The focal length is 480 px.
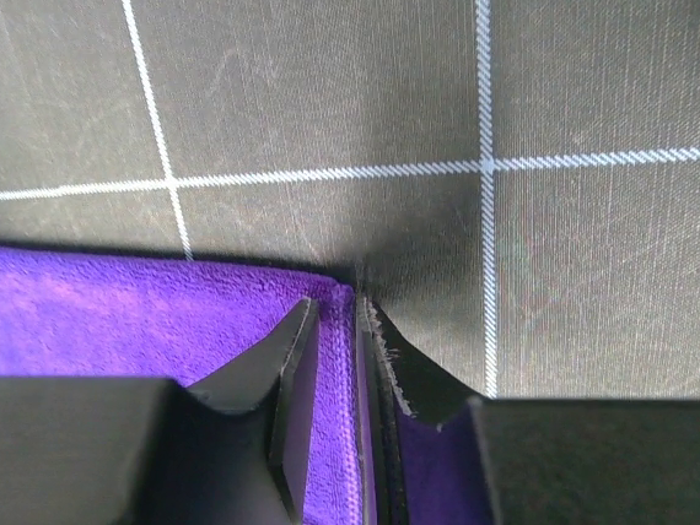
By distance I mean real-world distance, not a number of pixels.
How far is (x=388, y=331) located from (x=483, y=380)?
0.182ft

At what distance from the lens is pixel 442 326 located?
0.490 feet

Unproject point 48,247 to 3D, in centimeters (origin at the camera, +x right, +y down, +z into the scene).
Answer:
(-12.6, -0.6, 19.8)

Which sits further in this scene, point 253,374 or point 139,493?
point 253,374

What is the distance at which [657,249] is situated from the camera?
0.394 feet

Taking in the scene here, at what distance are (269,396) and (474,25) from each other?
98 mm

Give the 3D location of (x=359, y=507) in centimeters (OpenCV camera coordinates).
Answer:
(0.3, 9.3, 18.4)

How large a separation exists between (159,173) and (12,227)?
8.8cm

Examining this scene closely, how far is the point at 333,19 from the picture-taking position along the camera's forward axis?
0.411 ft

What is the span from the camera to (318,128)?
138 mm

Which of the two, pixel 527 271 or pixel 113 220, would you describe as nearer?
pixel 527 271

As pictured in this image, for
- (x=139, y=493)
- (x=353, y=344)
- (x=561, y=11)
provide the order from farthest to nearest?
(x=353, y=344), (x=561, y=11), (x=139, y=493)

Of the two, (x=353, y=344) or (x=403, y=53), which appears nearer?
(x=403, y=53)

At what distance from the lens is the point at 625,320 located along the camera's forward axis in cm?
13.0

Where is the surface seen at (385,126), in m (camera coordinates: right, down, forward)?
(0.010, -0.037, 0.132)

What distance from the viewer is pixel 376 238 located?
14.5 centimetres

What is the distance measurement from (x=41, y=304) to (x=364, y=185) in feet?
0.513

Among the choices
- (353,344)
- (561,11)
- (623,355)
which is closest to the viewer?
(561,11)

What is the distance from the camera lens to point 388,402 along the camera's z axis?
0.078m

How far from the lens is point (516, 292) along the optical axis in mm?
137

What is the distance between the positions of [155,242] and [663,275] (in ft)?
0.530

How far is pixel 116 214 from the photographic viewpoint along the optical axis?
0.178 meters

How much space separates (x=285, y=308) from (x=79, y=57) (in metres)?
0.109
